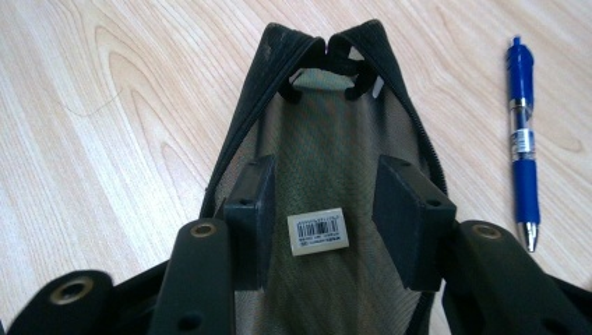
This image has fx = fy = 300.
Next, the distance between the spot at (577, 161) and the spot at (571, 154). Use m. Just the number.
=> 0.005
Is the spot at (166, 161) nearer than 0.098 metres to the camera or not? True or false?
=> false
The spot at (166, 161) to the spot at (485, 140), how far? Use m. Just the number.
=> 0.209
What's the depth of the spot at (300, 76) in this frame? Use m. Just the number.
=> 0.206
From the viewpoint of this shot, is the spot at (571, 154) under 0.3 metres away? True or false?
=> true
Does the spot at (204, 101) fall at a range of less than 0.09 metres from the camera? True or false?
=> false
